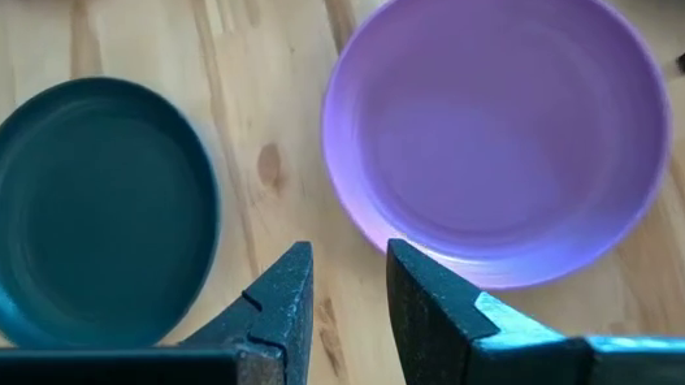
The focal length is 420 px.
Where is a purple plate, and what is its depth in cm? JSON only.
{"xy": [498, 159], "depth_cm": 27.2}
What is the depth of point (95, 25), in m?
0.338
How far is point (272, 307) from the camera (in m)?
0.068
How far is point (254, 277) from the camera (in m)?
0.292
